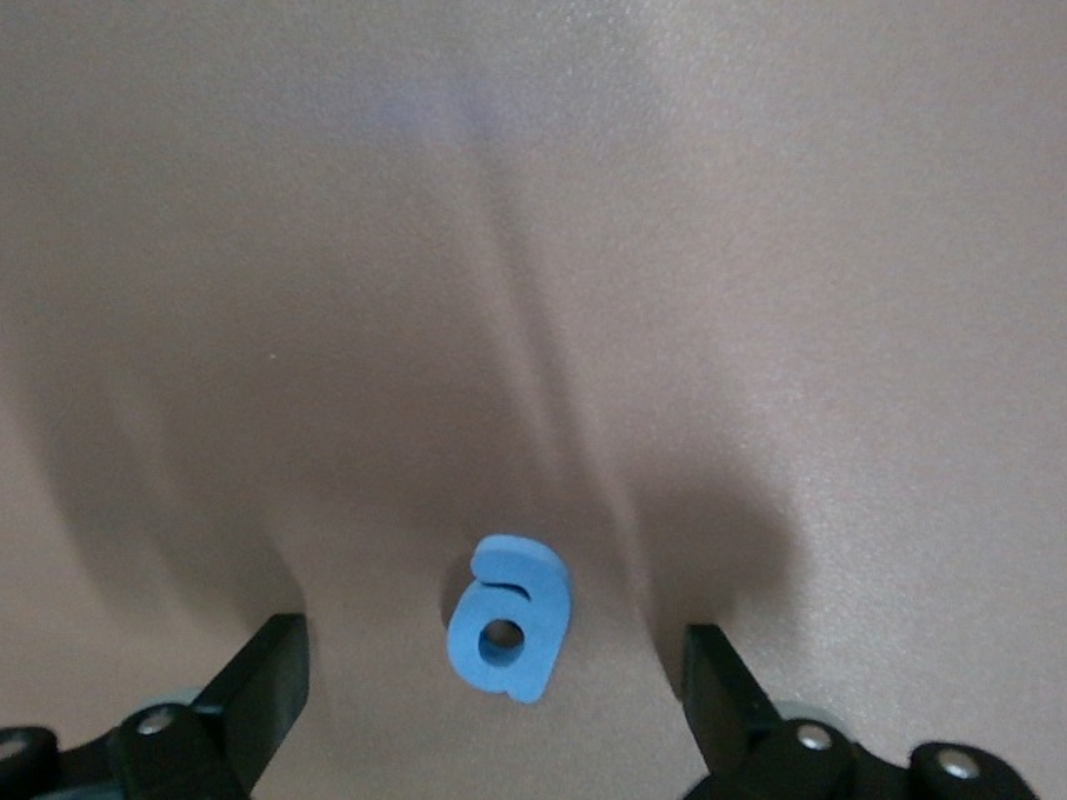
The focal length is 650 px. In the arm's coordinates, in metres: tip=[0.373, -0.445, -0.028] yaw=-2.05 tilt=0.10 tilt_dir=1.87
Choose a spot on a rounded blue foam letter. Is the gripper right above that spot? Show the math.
Rounded blue foam letter: at (520, 587)
Going straight down, the gripper lands at: (498, 651)
Error right in the picture: about 0.008 m
Error up in the picture: about 0.028 m
Picture right, in the arm's axes = (cos(yaw), sin(yaw)) = (cos(-2.05), sin(-2.05)) = (-0.461, -0.887)
Picture up, in the arm's axes = (-sin(yaw), cos(yaw)) = (0.887, -0.461)
Move = error right * picture right + error up * picture up = 0.008 * (-0.461, -0.887) + 0.028 * (0.887, -0.461) = (0.021, -0.020) m
Target = tip + move = (0.373, -0.445) + (0.021, -0.020) = (0.394, -0.465) m
Distance to move = sqrt(0.021^2 + (-0.020)^2) = 0.029 m
Lined up (within 0.02 m)? 0.029 >= 0.02, so no
